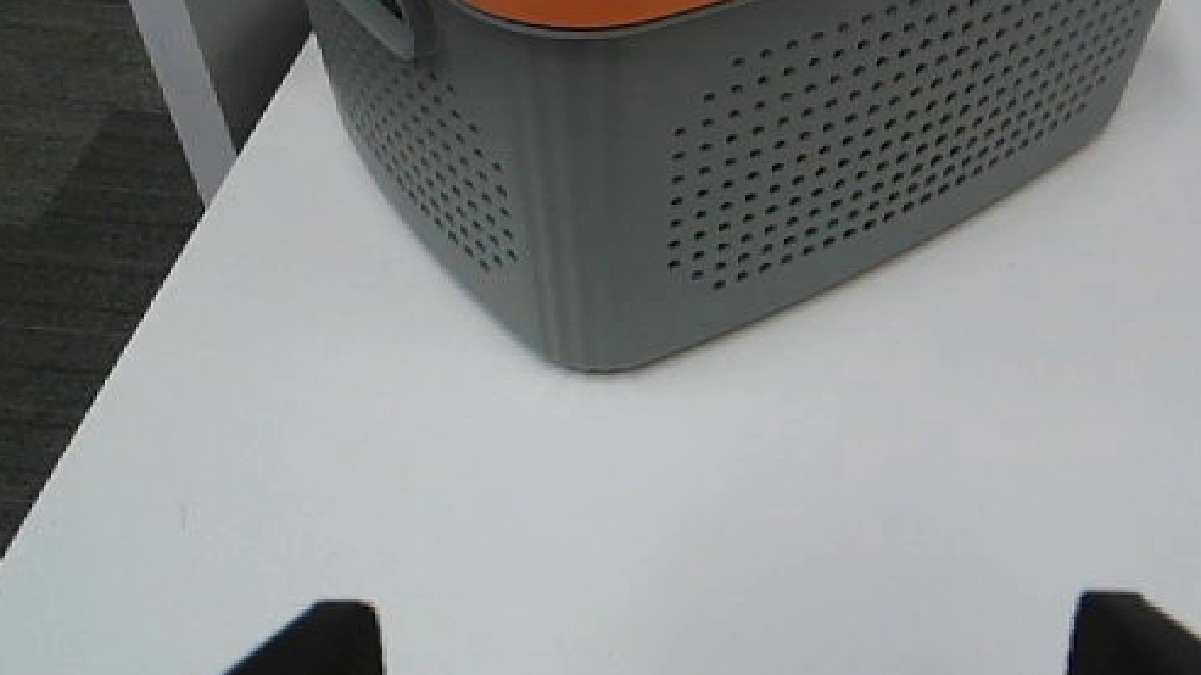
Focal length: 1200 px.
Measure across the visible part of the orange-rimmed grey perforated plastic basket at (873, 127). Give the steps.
Real span ≈ 35.5 cm
Edge pixels: (337, 103), (1116, 103)
Span in pixels = 1116 - 337 = 779 px
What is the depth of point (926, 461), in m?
0.46
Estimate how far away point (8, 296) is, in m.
1.42
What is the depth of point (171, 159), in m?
1.58
